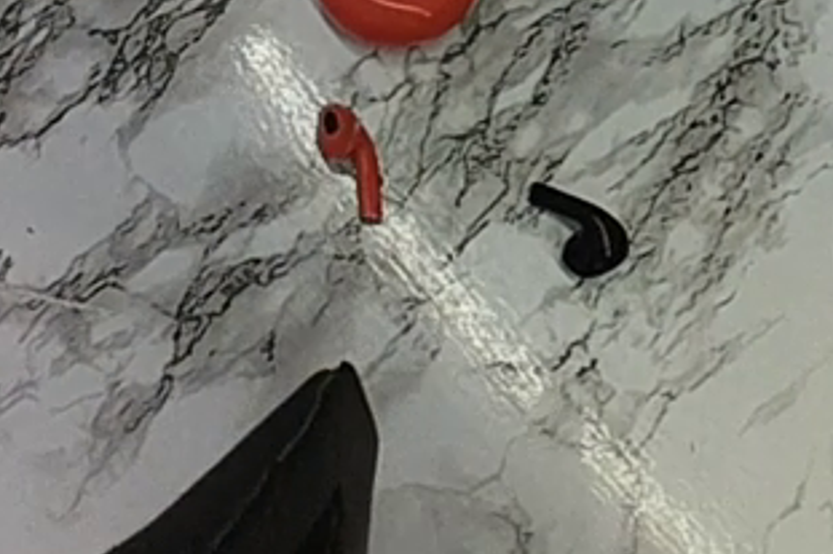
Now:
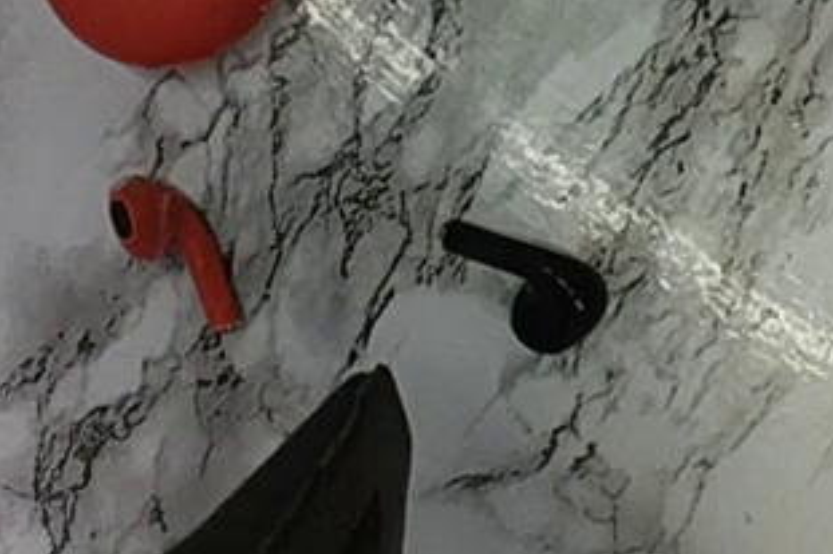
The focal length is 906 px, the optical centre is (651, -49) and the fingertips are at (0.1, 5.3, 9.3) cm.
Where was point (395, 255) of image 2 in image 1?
[494, 200]
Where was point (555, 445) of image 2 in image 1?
[569, 354]
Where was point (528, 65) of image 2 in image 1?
[605, 102]
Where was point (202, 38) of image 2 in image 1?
[406, 33]
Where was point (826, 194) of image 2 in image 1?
[782, 227]
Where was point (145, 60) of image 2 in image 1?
[368, 35]
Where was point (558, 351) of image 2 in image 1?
[589, 284]
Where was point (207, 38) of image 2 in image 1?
[409, 34]
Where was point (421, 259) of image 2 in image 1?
[511, 206]
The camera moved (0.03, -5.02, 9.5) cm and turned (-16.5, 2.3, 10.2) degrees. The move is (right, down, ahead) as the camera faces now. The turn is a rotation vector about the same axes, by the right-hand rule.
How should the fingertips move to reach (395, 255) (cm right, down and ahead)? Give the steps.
In image 1: (494, 200)
Lens distortion: significant, but it mostly cancels in the depth
Corrected for the turn = (494, 200) rotated by (16.5, -2.3, -10.2) degrees = (486, -39)
Disparity in y = -39 − 255 = -294 px
Pixels from centre = -39 − (-49) = 10 px
Depth = (focal length × move down − pixels from centre × move ahead) ÷ disparity = (906 × (-5.02) − 10 × 9.5) ÷ (-294) = (-4548.12 − 95) ÷ (-294) = -4643.12 ÷ (-294) = 15.8 cm
Right of the camera ≈ -4.8 cm
Down from the camera ≈ 5.7 cm
From the fingertips = (right, down, depth) − fingertips = (-4.8, 5.7, 15.8) − (0.1, 5.3, 9.3) = (-4.9, 0.4, 6.5) cm
Would the fingertips close on that exact spot? no
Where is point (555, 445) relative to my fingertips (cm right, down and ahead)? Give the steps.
In image 1: (569, 354)
Lens distortion: significant, but it mostly cancels in the depth
Corrected for the turn = (569, 354) rotated by (16.5, -2.3, -10.2) degrees = (585, 82)
Disparity in y = 82 − 445 = -363 px
Pixels from centre = 82 − (-49) = 131 px
Depth = (focal length × move down − pixels from centre × move ahead) ÷ disparity = (906 × (-5.02) − 131 × 9.5) ÷ (-363) = (-4548.12 − 1244.5) ÷ (-363) = -5792.62 ÷ (-363) = 16.0 cm
Right of the camera ≈ -1.9 cm
Down from the camera ≈ 9.7 cm
From the fingertips = (right, down, depth) − fingertips = (-1.9, 9.7, 16.0) − (0.1, 5.3, 9.3) = (-2.0, 4.4, 6.7) cm
Would the fingertips close on that exact spot? no
